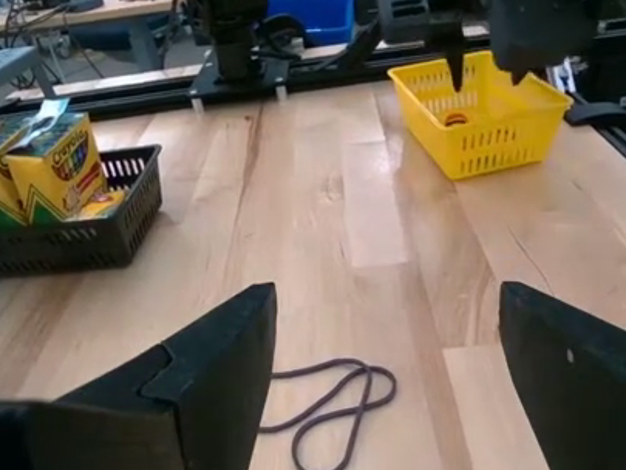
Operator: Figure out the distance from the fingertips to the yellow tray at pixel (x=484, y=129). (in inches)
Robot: 12.4
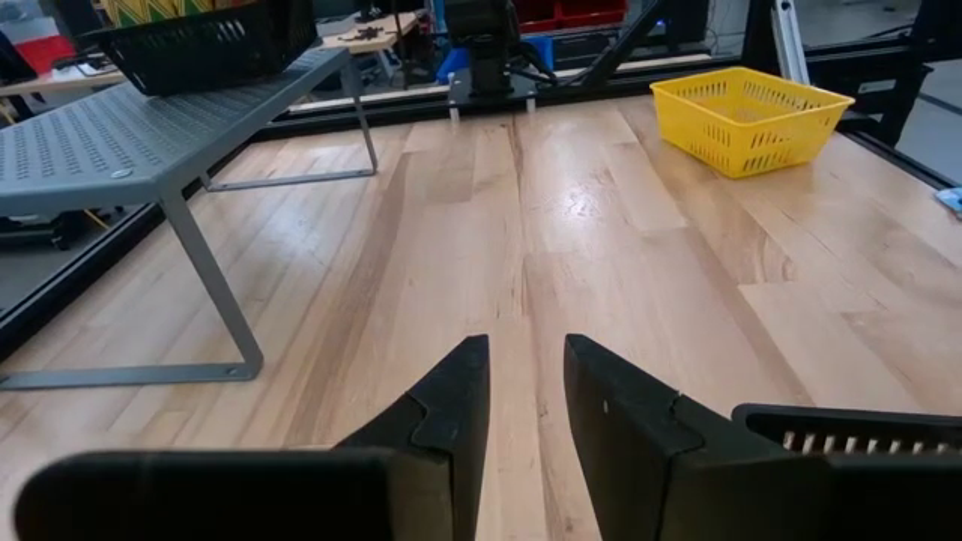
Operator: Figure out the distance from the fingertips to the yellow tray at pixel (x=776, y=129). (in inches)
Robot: 16.2
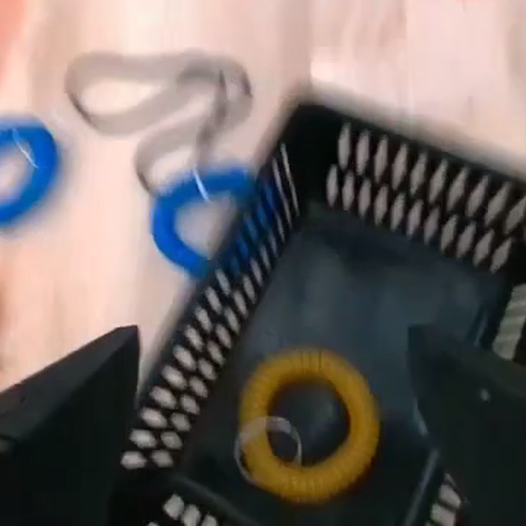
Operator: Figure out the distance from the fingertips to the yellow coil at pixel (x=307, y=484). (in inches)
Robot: 3.2
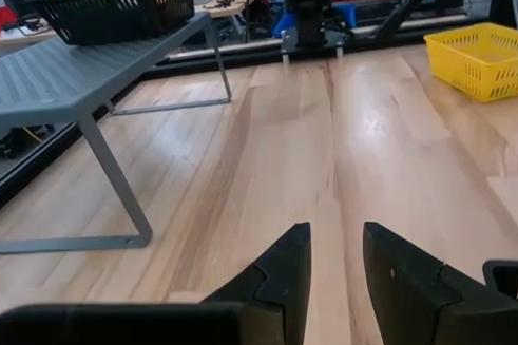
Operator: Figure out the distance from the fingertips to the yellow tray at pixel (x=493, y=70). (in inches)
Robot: 15.5
